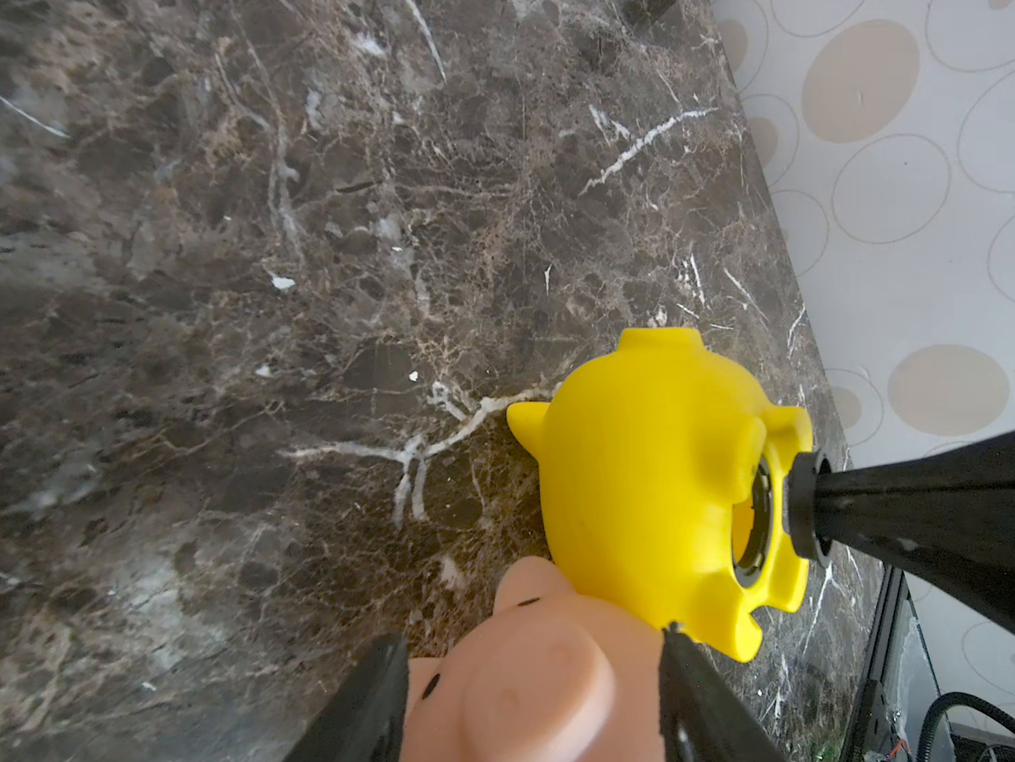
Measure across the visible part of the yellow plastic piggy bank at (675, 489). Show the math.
Real size: about 12.2 cm
Edges: (552, 400), (806, 584)
Size in the image = sqrt((806 - 552)^2 + (584 - 400)^2) = 314 px
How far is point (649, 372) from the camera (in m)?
0.164
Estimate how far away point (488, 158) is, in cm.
24.1
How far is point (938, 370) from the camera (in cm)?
52.6
